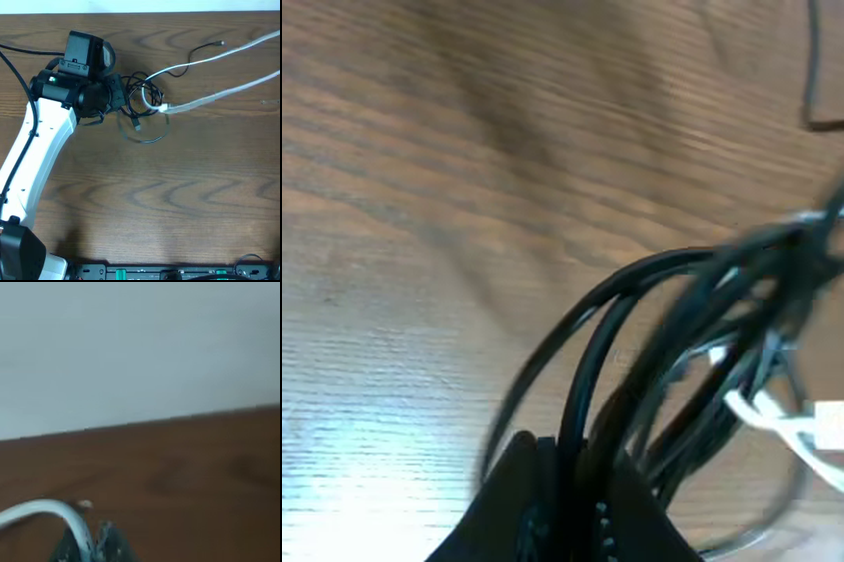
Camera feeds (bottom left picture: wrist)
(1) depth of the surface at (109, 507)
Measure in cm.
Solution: Depth: 51.3 centimetres.
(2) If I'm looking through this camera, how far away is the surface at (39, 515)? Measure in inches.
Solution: Around 20.8 inches.
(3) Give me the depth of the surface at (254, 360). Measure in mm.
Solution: About 509 millimetres from the camera.
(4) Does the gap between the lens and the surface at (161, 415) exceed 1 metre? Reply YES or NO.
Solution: NO
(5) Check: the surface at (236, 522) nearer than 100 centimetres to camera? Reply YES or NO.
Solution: YES
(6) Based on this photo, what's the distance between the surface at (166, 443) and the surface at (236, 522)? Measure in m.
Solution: My estimate is 0.132 metres.
